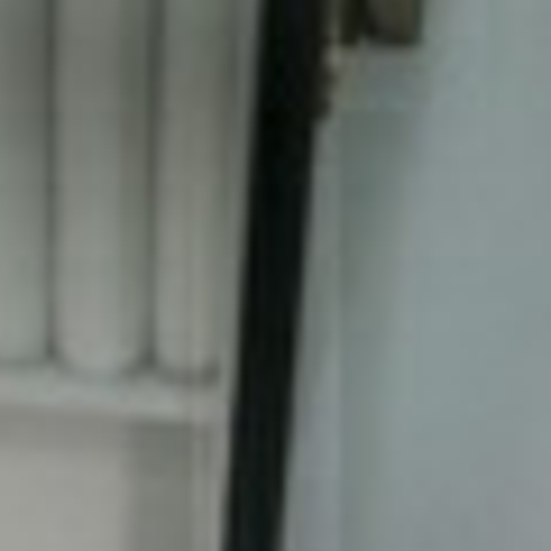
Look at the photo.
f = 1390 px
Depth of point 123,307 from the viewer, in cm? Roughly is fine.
About 15 centimetres.
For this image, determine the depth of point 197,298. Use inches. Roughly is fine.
About 6 inches.
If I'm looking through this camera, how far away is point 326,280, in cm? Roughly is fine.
About 26 centimetres.
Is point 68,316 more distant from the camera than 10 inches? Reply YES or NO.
NO.
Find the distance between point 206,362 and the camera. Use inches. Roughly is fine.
About 6 inches.
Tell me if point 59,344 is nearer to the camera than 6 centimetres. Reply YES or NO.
NO.
